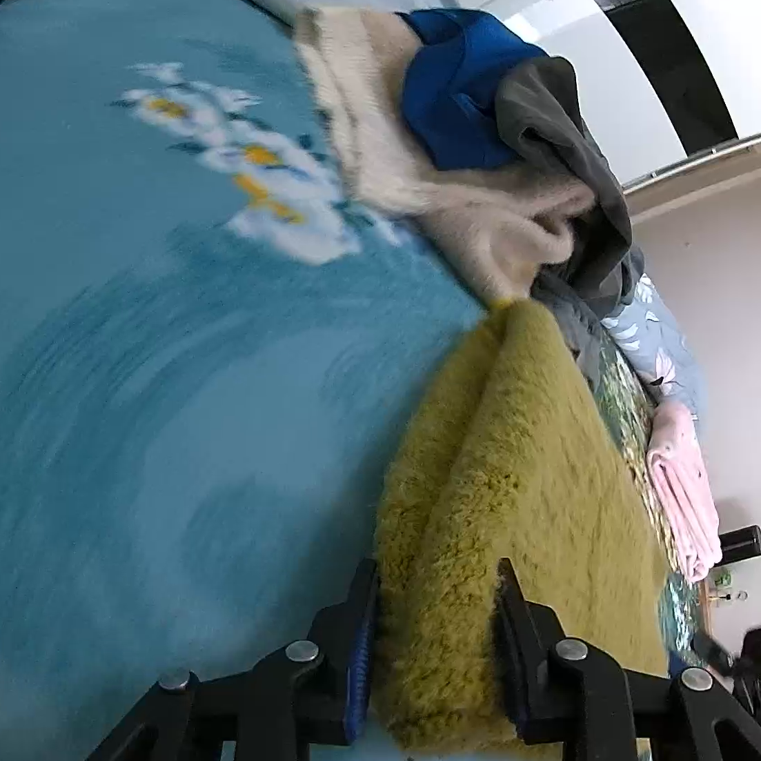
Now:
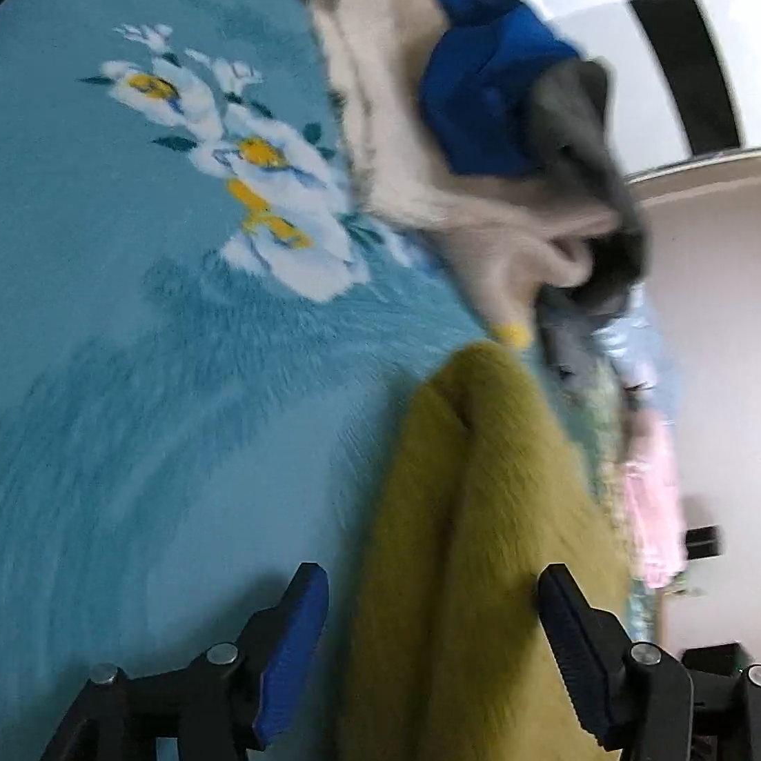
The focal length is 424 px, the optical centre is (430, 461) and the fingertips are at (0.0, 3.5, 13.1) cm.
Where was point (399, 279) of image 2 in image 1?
[390, 254]
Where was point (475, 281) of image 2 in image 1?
[463, 258]
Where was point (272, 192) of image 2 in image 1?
[271, 184]
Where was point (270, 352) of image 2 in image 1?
[270, 295]
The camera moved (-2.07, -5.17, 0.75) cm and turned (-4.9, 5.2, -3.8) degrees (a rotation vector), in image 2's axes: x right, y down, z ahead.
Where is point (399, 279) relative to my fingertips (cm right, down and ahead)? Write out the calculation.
In image 1: (390, 254)
Lens distortion: too large to triangulate
Estimated depth ≈ 23.2 cm
Right of the camera ≈ -1.9 cm
Down from the camera ≈ -10.7 cm
From the fingertips = (right, down, depth) − fingertips = (-1.9, -10.7, 23.2) − (0.0, 3.5, 13.1) = (-1.9, -14.2, 10.1) cm
Would closing now pinch that exact spot? no
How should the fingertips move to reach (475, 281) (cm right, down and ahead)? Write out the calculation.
In image 1: (463, 258)
Lens distortion: too large to triangulate
Estimated depth ≈ 29.2 cm
Right of the camera ≈ 3.3 cm
Down from the camera ≈ -13.3 cm
From the fingertips = (right, down, depth) − fingertips = (3.3, -13.3, 29.2) − (0.0, 3.5, 13.1) = (3.3, -16.8, 16.1) cm
Would closing now pinch that exact spot? no
